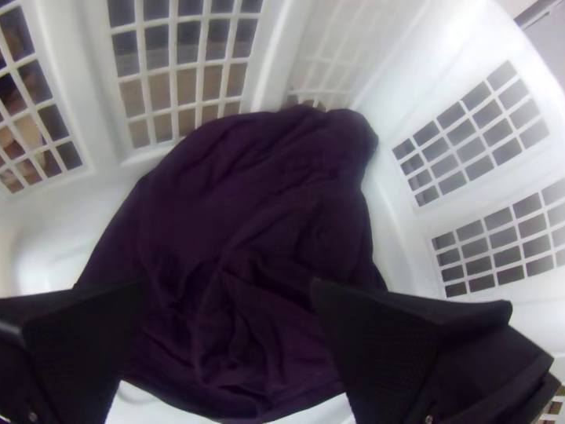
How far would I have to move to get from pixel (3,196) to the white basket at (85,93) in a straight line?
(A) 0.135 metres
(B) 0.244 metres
A
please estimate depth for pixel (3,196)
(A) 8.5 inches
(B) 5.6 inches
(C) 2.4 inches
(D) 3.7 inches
B
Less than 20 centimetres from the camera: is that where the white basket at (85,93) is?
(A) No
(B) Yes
B
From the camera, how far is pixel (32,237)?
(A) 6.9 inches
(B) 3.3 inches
A
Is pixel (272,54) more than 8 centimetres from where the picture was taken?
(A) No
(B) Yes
B
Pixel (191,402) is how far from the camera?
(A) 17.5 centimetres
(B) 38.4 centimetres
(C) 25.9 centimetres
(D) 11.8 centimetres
A
